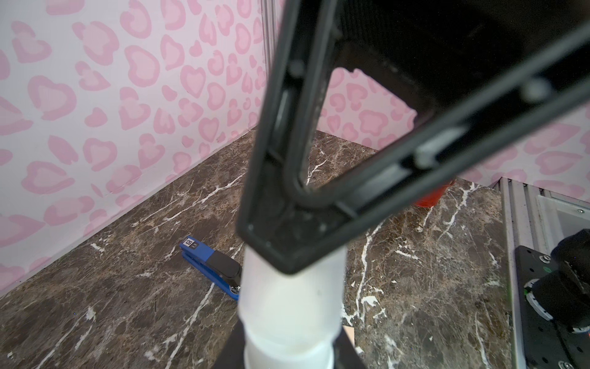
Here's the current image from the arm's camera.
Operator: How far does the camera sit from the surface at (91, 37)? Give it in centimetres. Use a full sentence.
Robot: The distance between the lens and the surface at (91, 37) is 36.5cm.
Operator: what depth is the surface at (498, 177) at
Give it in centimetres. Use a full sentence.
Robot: The surface at (498, 177) has a depth from the camera of 53.5cm.
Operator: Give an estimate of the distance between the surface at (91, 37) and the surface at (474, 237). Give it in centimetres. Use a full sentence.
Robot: Measured in 3D, the distance from the surface at (91, 37) to the surface at (474, 237) is 79.9cm.
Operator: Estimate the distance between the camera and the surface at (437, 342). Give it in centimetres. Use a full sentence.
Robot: The surface at (437, 342) has a depth from the camera of 29.5cm.
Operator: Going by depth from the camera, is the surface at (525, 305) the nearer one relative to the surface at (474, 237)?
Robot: yes
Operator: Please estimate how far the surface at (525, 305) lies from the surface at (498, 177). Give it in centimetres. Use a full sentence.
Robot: Taking depth into account, the surface at (525, 305) and the surface at (498, 177) are 34.0cm apart.
